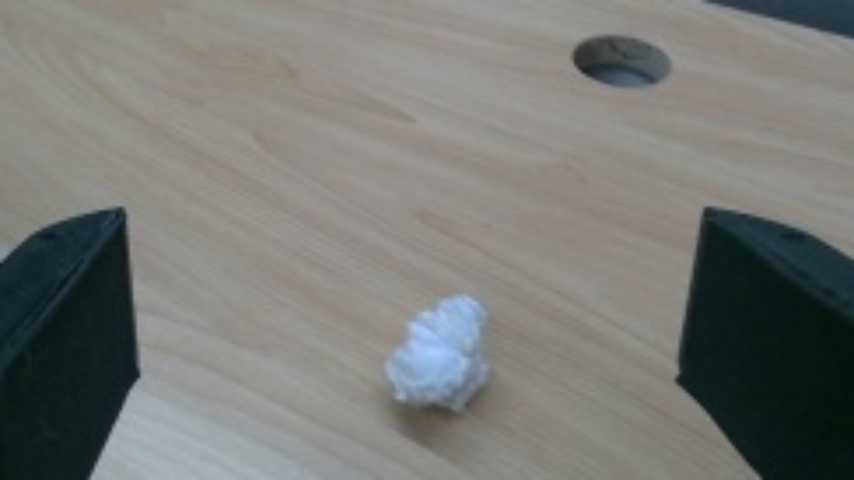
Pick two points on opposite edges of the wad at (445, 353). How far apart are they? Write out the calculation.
Real size ≈ 2.8 cm
Edge pixels: (393, 353), (484, 353)
Apparent size = 484 - 393 = 91 px
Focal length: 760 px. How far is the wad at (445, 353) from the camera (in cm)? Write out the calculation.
Distance = focal length · real size / apparent size = 760 · 2.8 / 91 = 23.4 cm
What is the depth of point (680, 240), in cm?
30.1
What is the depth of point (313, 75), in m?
0.397
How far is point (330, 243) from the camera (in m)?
0.308
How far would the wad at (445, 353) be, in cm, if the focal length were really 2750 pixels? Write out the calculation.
Distance = focal length · real size / apparent size = 2750 · 2.8 / 91 = 84.6 cm
